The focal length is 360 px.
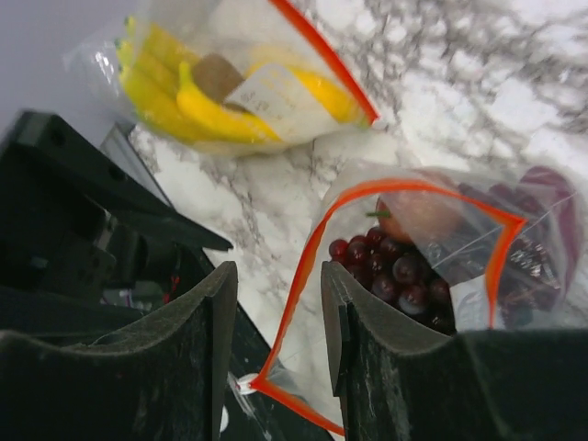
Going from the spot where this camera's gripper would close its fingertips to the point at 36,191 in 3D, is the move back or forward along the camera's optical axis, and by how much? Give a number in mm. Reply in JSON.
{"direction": "forward", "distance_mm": 26}

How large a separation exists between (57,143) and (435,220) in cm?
21.5

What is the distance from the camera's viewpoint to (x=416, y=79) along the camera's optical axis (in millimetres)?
382

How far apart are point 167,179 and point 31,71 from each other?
0.775 feet

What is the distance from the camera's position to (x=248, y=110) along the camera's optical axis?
340mm

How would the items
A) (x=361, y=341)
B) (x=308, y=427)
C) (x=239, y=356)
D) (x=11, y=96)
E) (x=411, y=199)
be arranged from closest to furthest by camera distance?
(x=361, y=341) → (x=411, y=199) → (x=308, y=427) → (x=239, y=356) → (x=11, y=96)

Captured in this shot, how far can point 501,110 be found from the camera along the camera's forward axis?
0.337m

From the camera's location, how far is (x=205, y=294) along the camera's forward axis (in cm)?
10.3

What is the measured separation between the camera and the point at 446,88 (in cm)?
36.5

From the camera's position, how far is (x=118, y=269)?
0.390 metres

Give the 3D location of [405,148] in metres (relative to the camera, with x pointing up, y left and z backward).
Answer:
(0.077, -0.115, -0.377)

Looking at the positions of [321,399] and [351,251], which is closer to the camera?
[351,251]

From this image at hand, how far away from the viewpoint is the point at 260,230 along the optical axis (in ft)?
1.482

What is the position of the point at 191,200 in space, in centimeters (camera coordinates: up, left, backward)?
(3.1, 14.9, -51.9)

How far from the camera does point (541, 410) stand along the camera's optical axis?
3.1cm

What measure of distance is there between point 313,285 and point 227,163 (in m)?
0.208

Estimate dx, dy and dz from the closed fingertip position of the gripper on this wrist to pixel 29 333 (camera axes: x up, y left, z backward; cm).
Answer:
(-3.1, 11.0, -0.8)

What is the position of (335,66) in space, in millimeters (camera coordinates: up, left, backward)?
(135, -35, -312)

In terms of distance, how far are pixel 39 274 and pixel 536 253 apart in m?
0.282

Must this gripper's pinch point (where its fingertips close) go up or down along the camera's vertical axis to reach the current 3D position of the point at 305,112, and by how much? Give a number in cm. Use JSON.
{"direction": "up", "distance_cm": 12.2}

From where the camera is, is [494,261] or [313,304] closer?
[494,261]

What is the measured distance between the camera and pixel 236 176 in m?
0.484

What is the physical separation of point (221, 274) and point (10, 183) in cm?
11.8

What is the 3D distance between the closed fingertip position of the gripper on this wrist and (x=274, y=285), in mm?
287

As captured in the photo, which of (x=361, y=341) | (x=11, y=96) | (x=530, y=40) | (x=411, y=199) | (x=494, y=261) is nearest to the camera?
(x=361, y=341)

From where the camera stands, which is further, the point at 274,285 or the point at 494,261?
the point at 274,285

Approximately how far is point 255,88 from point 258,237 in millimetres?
191
